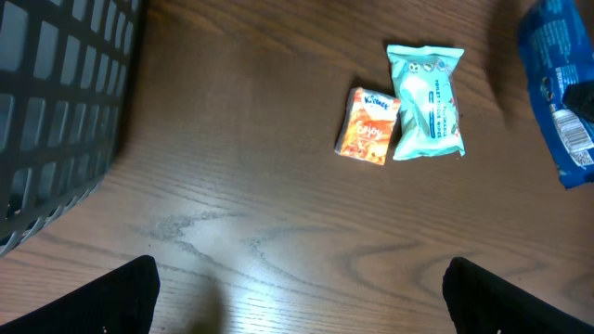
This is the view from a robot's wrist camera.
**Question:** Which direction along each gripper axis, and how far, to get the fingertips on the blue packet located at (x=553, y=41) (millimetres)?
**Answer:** The TCP reaches the blue packet located at (x=553, y=41) after a tool-frame translation of 228 millimetres right, 56 millimetres up and 220 millimetres forward.

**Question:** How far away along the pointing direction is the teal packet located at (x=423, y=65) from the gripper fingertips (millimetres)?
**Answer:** Approx. 255 millimetres.

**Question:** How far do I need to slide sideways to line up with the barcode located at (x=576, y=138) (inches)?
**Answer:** Roughly 9.6 inches right.

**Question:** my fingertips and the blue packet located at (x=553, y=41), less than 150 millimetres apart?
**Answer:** no

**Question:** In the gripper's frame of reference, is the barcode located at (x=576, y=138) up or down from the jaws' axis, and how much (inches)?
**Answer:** The TCP, moving up or down in the gripper's frame to center on the barcode located at (x=576, y=138), needs to go 0.8 inches down.

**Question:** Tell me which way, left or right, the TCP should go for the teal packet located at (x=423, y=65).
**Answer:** Right.

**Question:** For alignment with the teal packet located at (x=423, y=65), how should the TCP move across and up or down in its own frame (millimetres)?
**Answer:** Move the gripper 129 millimetres right and 31 millimetres up.

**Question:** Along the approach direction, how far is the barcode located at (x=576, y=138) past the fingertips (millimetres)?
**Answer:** 177 millimetres or so.

